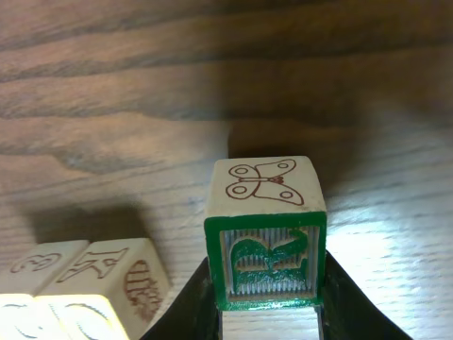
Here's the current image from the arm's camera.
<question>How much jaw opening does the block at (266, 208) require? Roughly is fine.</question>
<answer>Roughly 29mm.</answer>
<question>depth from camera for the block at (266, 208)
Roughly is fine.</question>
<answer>Roughly 74mm.</answer>
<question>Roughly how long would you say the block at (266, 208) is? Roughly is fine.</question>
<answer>Roughly 42mm.</answer>
